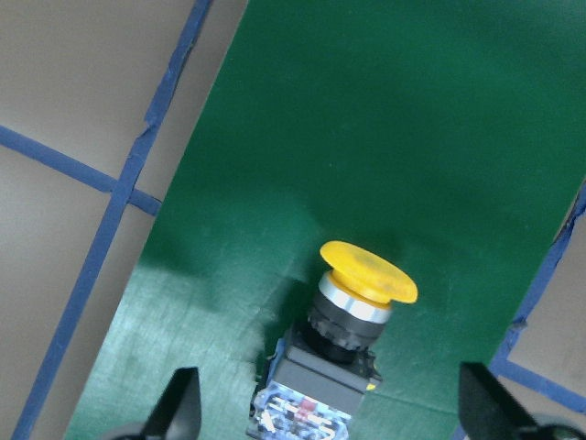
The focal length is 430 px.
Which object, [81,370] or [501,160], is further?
[81,370]

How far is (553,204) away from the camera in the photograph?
0.551 feet

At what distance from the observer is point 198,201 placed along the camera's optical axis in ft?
0.565

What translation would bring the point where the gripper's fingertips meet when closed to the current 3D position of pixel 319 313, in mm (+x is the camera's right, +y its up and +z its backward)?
(-3, 22, -2)

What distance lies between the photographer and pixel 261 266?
17.4 centimetres

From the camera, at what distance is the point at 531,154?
167 millimetres

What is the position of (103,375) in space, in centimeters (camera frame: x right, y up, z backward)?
(-8.1, -6.6, -18.0)

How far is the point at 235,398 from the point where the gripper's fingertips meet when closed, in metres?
0.045

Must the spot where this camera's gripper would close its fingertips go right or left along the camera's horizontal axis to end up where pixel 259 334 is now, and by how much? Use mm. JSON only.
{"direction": "left", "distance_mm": 26}

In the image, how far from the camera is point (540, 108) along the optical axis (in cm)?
16.5

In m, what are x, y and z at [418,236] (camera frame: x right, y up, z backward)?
(0.050, -0.007, -0.171)

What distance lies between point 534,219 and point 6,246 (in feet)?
0.895

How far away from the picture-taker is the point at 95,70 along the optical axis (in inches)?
9.23

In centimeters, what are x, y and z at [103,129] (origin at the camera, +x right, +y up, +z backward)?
(-10.7, 5.1, -23.8)

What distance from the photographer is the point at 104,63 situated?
23.4 centimetres

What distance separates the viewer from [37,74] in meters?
0.235

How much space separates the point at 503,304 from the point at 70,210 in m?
0.227

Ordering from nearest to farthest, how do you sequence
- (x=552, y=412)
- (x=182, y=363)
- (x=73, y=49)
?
(x=182, y=363)
(x=73, y=49)
(x=552, y=412)

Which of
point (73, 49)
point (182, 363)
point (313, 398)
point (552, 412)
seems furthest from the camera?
point (552, 412)

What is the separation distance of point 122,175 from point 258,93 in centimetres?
11.3

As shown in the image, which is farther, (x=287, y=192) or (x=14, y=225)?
(x=14, y=225)

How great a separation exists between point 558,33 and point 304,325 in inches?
5.89

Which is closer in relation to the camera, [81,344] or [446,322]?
[446,322]

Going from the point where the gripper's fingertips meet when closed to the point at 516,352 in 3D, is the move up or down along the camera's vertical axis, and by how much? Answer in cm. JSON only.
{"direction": "down", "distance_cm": 2.1}

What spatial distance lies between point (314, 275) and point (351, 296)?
2.3 cm

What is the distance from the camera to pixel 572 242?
0.801ft

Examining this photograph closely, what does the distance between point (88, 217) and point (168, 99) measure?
0.082 metres
